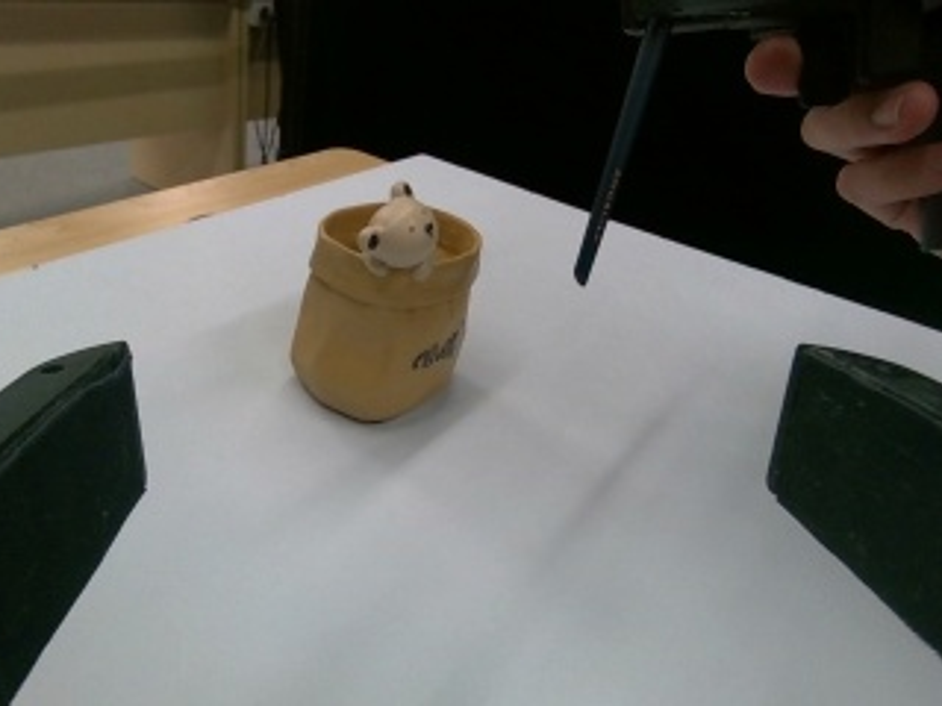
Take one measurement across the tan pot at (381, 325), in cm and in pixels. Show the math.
Physical size ≈ 7.4 cm
Edges: (303, 293), (464, 329)
Size in the image = √((464 - 303)² + (329 - 293)²) = 165 px
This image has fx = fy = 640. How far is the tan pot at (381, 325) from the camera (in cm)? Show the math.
Distance from the camera = focal length × physical size / size in the image = 640 × 7.4 / 165 = 28.7 cm
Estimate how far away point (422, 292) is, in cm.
26.1
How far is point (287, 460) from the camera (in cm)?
26.6
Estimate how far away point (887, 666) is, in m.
0.22
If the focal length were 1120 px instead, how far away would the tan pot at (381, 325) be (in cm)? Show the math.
Distance from the camera = focal length × physical size / size in the image = 1120 × 7.4 / 165 = 50.2 cm
